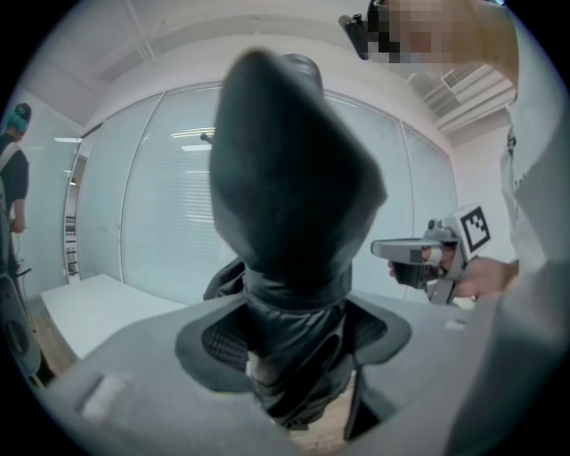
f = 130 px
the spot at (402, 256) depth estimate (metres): 0.172
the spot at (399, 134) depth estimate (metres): 1.034
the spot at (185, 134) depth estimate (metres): 0.800
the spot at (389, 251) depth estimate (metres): 0.189
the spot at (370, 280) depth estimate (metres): 0.916
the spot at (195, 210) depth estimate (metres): 0.794
